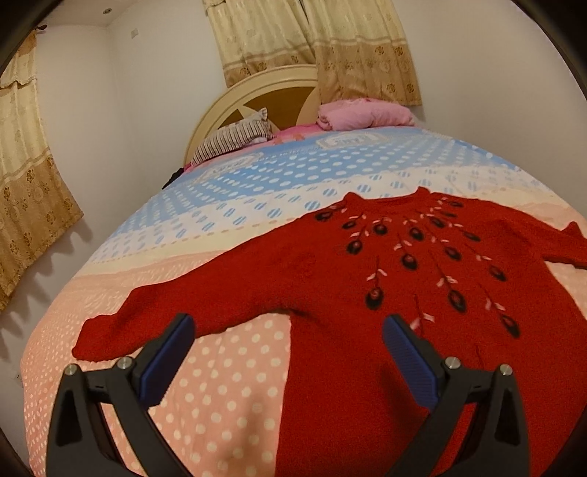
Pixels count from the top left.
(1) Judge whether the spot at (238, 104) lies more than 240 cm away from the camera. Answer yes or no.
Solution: No
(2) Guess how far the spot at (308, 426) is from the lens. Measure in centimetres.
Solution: 13
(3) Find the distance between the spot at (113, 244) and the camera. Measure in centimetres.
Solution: 60
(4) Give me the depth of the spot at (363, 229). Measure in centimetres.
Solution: 31
